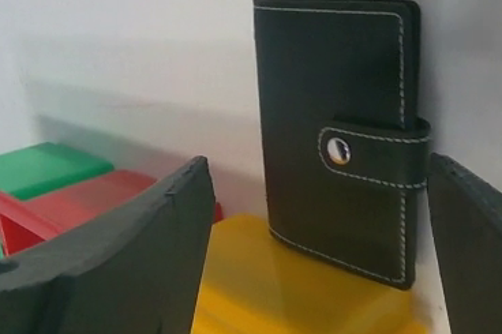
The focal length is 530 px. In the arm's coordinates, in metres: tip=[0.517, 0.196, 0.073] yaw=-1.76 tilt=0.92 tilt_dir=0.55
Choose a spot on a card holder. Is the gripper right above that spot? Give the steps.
Card holder: at (344, 132)
Spot straight below the gripper: (400, 133)
Error right in the picture ~ -0.022 m
Error up in the picture ~ -0.003 m
Picture right, in the arm's axes = (cos(yaw), sin(yaw)) = (cos(-1.76), sin(-1.76)) = (-0.188, -0.982)
Picture up, in the arm's axes = (-sin(yaw), cos(yaw)) = (0.982, -0.188)
Move = error right * picture right + error up * picture up = -0.022 * (-0.188, -0.982) + (-0.003) * (0.982, -0.188) = (0.001, 0.022) m
New position = tip + move = (0.517, 0.196) + (0.001, 0.022) = (0.518, 0.218) m
Length of the move = sqrt(0.001**2 + 0.022**2) = 0.022 m
Lined up (within 0.02 m)? 0.022 >= 0.02, so no
